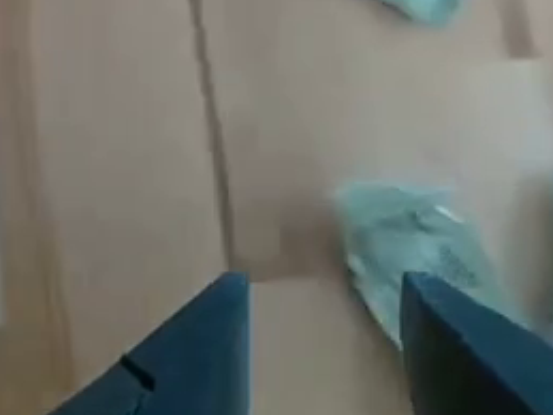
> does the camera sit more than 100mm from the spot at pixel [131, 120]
yes
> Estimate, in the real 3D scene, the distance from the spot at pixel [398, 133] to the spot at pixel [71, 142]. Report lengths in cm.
~7.3cm
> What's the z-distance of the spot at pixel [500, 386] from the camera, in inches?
~2.7in
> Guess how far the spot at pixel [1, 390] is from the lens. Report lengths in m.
~0.129m
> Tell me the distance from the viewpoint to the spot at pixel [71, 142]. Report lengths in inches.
~5.4in
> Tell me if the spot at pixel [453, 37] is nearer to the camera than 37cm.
yes
